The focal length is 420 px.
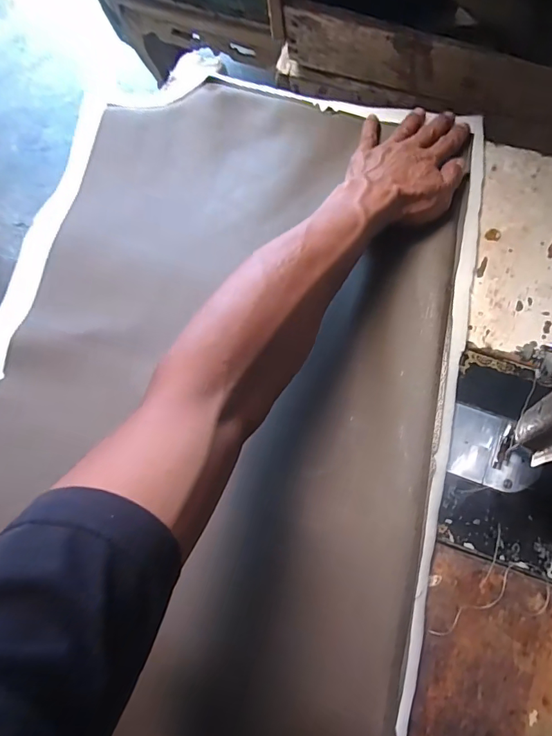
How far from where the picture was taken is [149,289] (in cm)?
44.5

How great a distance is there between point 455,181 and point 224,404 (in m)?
0.340

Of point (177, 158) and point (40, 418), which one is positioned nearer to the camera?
point (40, 418)

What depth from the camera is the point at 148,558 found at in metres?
0.201

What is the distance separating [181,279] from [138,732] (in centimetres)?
37.3

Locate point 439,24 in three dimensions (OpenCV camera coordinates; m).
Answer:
(0.217, -0.422, 0.557)

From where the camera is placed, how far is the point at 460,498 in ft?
1.058

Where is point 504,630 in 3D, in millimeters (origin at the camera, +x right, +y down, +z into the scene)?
(179, 206, 278)

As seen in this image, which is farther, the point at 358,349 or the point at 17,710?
the point at 358,349

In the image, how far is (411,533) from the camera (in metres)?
0.311

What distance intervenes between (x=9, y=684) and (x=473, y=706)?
0.296 metres

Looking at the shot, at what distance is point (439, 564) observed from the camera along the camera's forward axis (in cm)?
30.7

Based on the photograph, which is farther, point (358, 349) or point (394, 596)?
point (358, 349)

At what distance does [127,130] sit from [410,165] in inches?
11.56

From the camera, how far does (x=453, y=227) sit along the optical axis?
1.380 feet

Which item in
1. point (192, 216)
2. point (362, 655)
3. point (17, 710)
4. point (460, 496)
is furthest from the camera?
point (192, 216)

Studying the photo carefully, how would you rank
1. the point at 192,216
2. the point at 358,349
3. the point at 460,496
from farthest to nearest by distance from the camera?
the point at 192,216 → the point at 358,349 → the point at 460,496

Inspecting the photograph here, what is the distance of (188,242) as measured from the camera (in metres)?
0.458

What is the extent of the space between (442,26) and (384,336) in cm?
44.6

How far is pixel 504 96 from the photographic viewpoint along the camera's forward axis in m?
0.495

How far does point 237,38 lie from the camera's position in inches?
55.88

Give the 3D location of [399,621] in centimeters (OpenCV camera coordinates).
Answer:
(9.6, 19.5, 28.7)

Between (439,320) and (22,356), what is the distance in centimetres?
38.0
